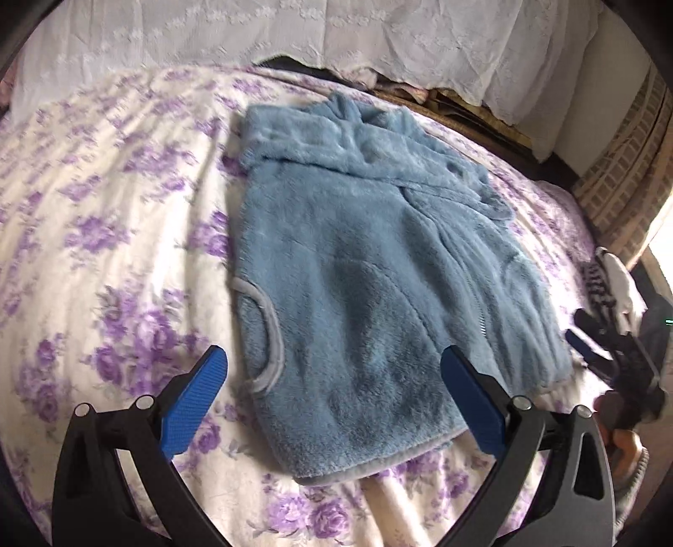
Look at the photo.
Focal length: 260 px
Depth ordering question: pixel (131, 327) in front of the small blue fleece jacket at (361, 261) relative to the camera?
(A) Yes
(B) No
(A) Yes
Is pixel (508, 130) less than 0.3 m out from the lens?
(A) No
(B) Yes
(A) No
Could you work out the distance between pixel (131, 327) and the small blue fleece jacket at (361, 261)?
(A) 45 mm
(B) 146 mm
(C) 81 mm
(B) 146 mm
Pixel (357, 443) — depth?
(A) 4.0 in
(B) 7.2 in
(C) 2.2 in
(A) 4.0 in
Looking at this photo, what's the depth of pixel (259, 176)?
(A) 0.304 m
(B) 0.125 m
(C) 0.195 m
(C) 0.195 m
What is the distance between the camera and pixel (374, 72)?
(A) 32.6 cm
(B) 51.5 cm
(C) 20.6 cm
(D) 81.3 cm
(B) 51.5 cm
